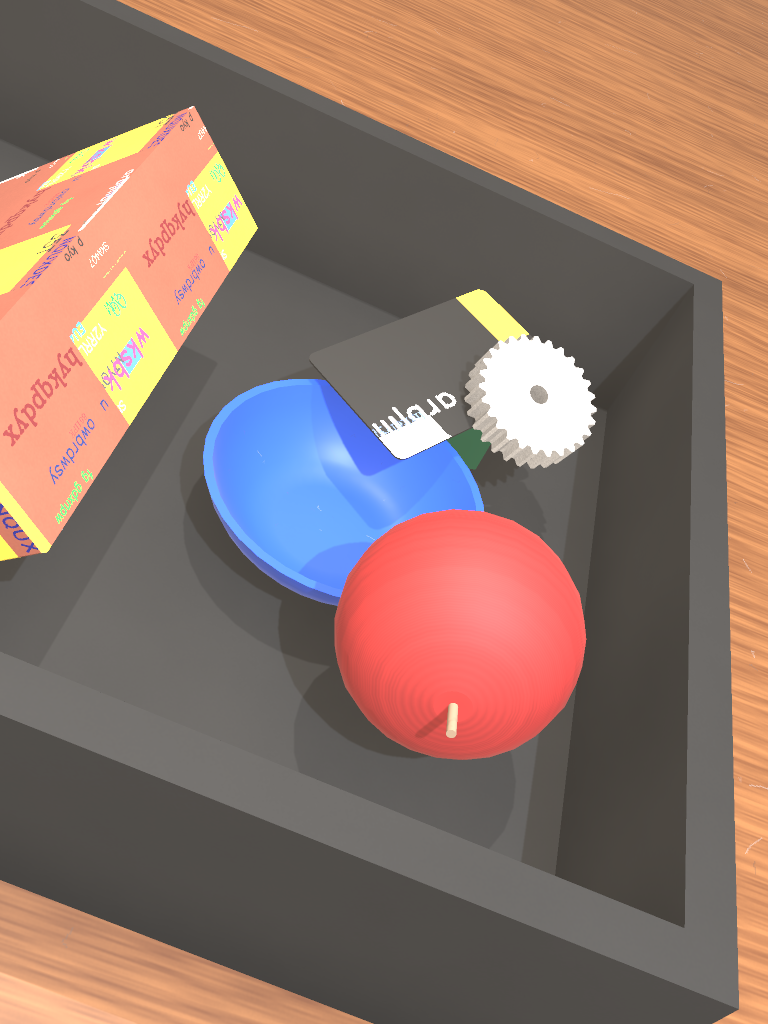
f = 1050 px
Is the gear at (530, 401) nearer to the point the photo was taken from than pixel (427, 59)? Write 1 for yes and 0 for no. 1
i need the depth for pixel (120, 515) 13.4 inches
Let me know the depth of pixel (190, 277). 12.7 inches
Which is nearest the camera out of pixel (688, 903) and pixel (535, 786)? pixel (688, 903)
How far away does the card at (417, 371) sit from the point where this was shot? 14.8 inches
